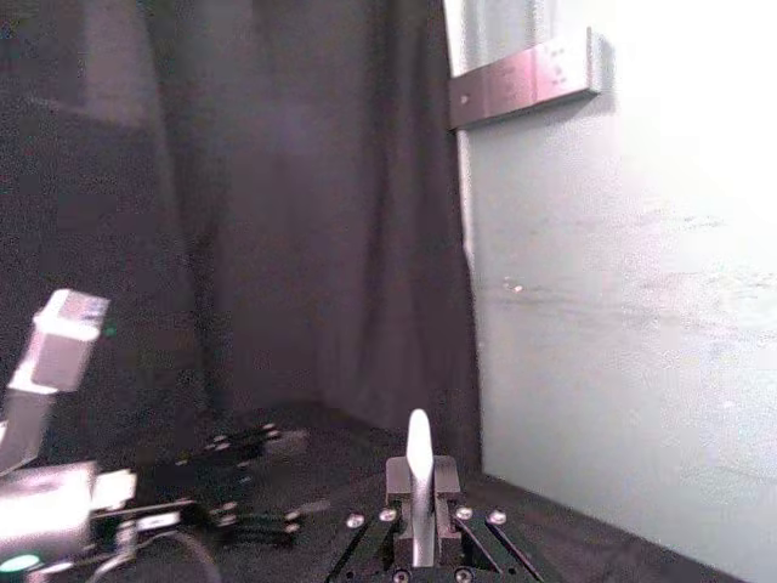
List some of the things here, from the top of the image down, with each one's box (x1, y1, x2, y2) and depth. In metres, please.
1. black curtain: [0, 0, 480, 469]; 0.798 m
2. metal electrical outlet strip: [449, 28, 605, 129]; 0.694 m

